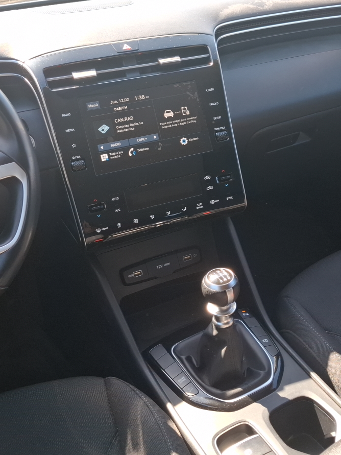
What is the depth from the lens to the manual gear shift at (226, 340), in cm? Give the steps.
Edge pixels: (207, 272), (261, 389)
Actual size across the view ≈ 15.4 cm
Apparent size = √((261 − 207)² + (389 − 272)²) = 129 px
Focal length ≈ 490 px
Distance from the camera = focal length × actual size ÷ apparent size = 490 × 15.4 ÷ 129 = 58.5 cm
